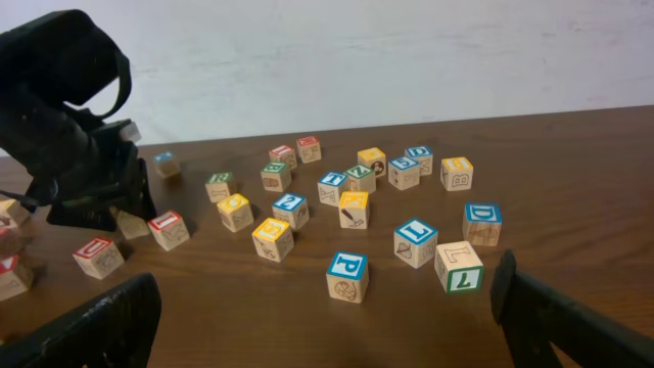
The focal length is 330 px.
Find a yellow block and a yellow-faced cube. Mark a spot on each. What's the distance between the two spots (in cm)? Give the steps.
Yellow block: at (353, 198), depth ~ 36.9 cm
Yellow-faced cube: at (273, 234), depth ~ 33.6 cm
Gap in the image plane ~ 9.0 cm
Depth gap = 36.9 - 33.6 = 3.3 cm
Distance = sqrt(gap in the image plane**2 + depth gap**2) = sqrt(9.0**2 + 3.3**2) = 9.6 cm
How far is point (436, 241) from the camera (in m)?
0.315
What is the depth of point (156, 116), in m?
0.637
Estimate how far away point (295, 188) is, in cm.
46.3
